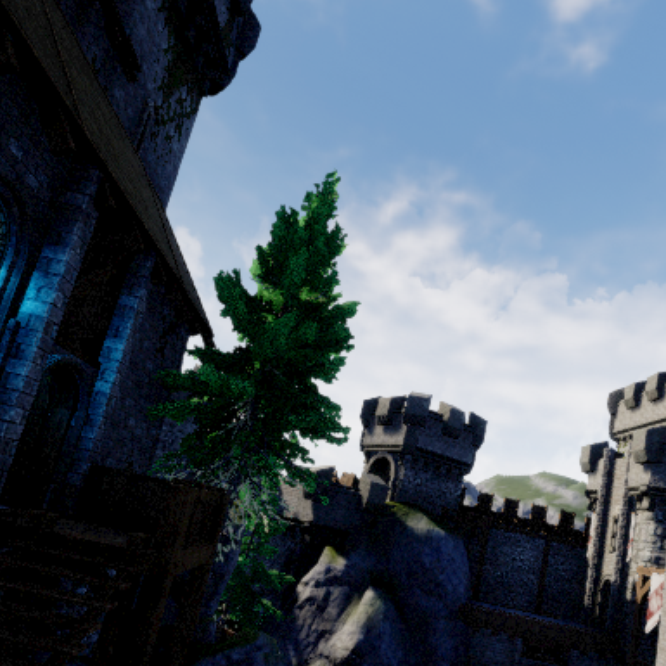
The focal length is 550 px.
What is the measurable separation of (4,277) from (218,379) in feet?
18.7

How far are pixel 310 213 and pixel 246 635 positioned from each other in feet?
38.4

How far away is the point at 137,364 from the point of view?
14031 mm

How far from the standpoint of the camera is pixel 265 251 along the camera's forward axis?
55.2 feet

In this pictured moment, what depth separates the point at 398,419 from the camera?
1392 inches

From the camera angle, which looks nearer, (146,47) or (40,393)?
(40,393)

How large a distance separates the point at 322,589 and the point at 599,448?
21.2 m

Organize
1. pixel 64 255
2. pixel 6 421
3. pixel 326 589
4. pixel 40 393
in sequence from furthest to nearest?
1. pixel 326 589
2. pixel 40 393
3. pixel 64 255
4. pixel 6 421

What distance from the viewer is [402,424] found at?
34831 mm

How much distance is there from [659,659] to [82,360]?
24.6m

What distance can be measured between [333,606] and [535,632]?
1116cm

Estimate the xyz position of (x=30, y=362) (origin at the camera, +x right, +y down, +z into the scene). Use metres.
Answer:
(-4.65, 0.53, 8.86)

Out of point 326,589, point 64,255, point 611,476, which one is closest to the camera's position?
point 64,255

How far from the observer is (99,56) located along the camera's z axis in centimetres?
1547

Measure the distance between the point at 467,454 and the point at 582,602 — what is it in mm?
12206

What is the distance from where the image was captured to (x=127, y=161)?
1301cm

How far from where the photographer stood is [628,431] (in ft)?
134

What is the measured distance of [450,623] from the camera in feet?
89.8

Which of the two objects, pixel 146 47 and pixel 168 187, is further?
pixel 168 187

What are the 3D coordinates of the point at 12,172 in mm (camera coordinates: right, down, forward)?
(-4496, -2190, 8491)

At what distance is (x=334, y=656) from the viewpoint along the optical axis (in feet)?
82.5

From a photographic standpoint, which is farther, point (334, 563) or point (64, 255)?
point (334, 563)

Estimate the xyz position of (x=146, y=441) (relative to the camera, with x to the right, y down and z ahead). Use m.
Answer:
(-5.20, 3.15, 15.59)
